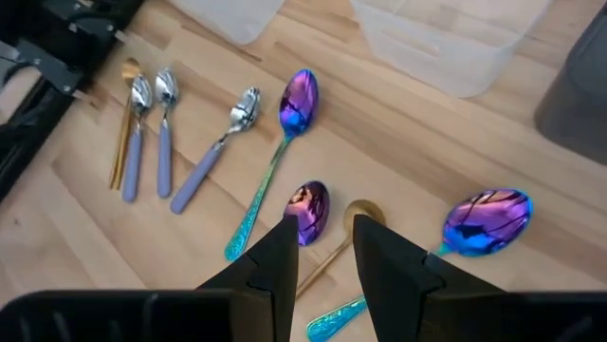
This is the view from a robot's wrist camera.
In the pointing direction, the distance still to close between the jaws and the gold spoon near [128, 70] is 13.1 in.
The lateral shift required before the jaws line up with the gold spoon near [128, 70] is 9.5 in to the left.
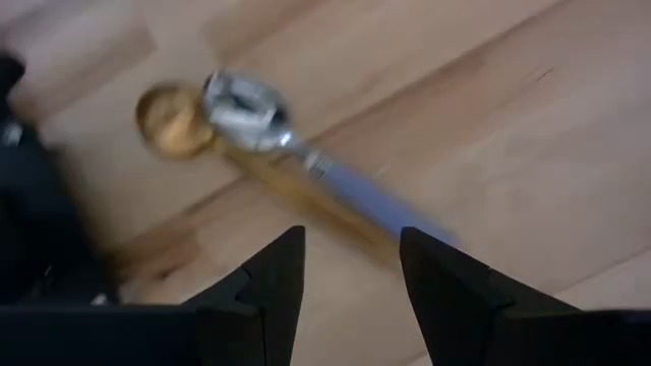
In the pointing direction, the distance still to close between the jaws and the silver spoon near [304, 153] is 3.5 in.
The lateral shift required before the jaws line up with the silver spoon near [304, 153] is 0.9 in to the left.
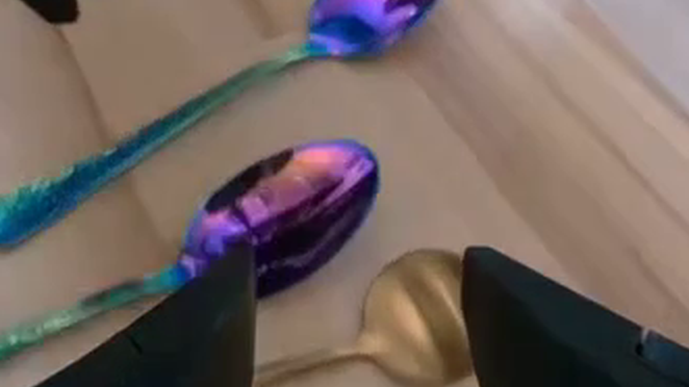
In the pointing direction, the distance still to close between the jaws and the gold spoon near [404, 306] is 2.7 in.
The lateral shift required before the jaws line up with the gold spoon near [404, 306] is 0.7 in to the right.
